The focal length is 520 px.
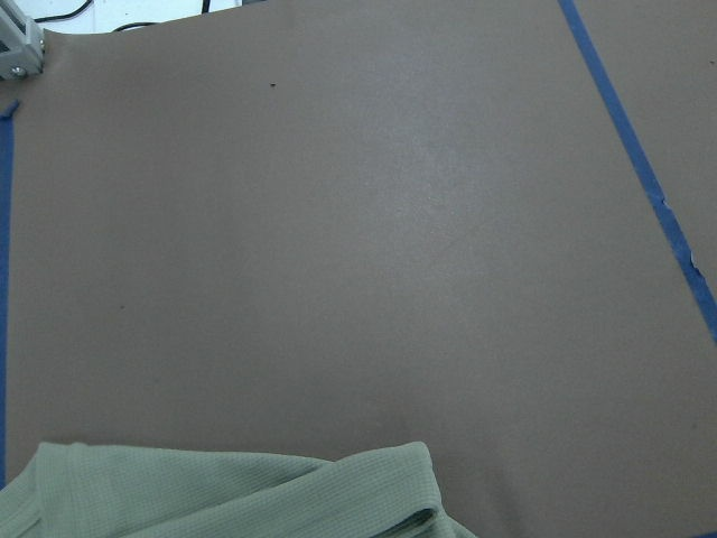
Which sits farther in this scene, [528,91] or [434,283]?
[528,91]

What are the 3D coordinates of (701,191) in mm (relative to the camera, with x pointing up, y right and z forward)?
(46, 206, 312)

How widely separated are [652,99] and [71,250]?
1.257 ft

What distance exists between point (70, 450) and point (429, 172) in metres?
0.258

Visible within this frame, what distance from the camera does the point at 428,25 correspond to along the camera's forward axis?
370 mm

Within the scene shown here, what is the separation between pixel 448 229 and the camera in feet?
1.021

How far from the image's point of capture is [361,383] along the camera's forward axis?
279 mm

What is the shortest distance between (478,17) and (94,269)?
1.018 ft

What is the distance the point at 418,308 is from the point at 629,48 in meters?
0.237

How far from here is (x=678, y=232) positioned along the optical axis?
0.996ft

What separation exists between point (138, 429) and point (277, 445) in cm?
7.6

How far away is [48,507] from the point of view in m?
0.264

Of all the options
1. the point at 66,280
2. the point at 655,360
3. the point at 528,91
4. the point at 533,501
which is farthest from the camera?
the point at 528,91

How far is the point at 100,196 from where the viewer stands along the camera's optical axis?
13.12 inches

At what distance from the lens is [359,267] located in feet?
1.000

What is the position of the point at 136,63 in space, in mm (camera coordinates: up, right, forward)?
(147, -161, 372)

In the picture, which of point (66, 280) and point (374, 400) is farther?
point (66, 280)

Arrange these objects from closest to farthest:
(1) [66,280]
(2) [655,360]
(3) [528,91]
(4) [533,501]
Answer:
(4) [533,501], (2) [655,360], (1) [66,280], (3) [528,91]

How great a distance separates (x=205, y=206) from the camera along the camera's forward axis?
326 millimetres

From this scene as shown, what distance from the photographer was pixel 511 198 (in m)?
0.317

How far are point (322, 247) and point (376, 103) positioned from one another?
0.361ft

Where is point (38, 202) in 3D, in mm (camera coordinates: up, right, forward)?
(42, -208, 335)
